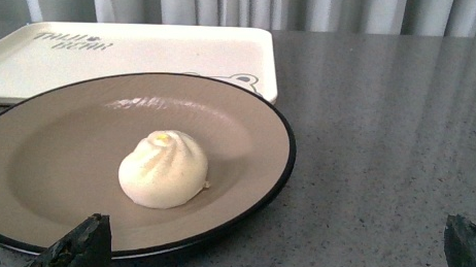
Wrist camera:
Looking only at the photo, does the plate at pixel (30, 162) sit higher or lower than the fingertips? higher
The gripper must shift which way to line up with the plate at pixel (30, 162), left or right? left
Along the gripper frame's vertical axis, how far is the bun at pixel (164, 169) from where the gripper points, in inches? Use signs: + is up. -2.8
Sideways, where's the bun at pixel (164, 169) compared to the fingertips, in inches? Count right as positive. -2.0
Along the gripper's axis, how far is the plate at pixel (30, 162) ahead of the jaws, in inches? 6.5
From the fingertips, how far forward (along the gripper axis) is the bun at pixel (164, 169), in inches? 5.0
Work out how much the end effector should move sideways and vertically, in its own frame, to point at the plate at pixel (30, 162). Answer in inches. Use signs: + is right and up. [-6.1, -3.6]
